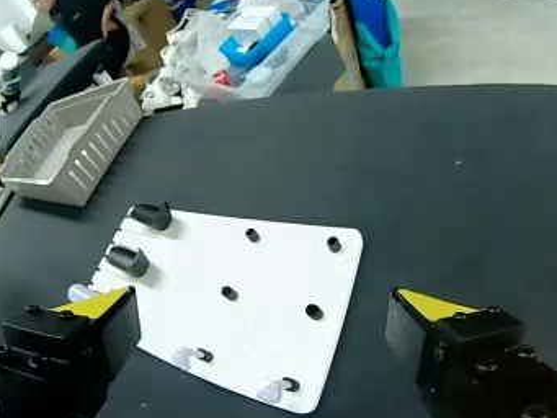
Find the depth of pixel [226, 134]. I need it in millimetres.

It's 456 mm away.

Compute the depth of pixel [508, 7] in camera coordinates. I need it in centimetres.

Somewhere near 152.8 cm.

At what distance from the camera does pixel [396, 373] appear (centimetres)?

22.2 cm from the camera.

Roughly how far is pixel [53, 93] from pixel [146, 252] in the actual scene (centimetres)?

121.6 cm or so.

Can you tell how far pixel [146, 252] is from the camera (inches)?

It's about 14.6 in away.

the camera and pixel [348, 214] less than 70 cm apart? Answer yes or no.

yes

